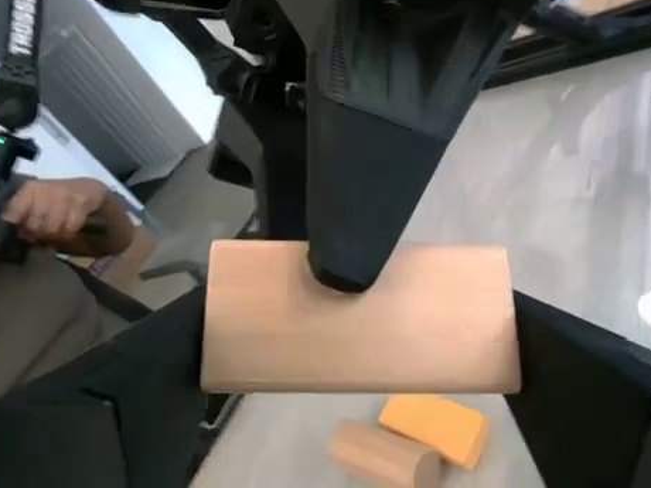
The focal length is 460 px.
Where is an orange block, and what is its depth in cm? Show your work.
Pixel: (423, 416)
Edges: (389, 399), (483, 446)
Apparent size = sqrt((483 - 389)^2 + (446 - 399)^2) = 105 px
Physical size ≈ 6.2 cm
Depth = focal length * physical size / apparent size = 460 * 6.2 / 105 = 27.2 cm
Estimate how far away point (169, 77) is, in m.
2.992
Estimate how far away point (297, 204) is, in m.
0.131
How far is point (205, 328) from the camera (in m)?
0.088
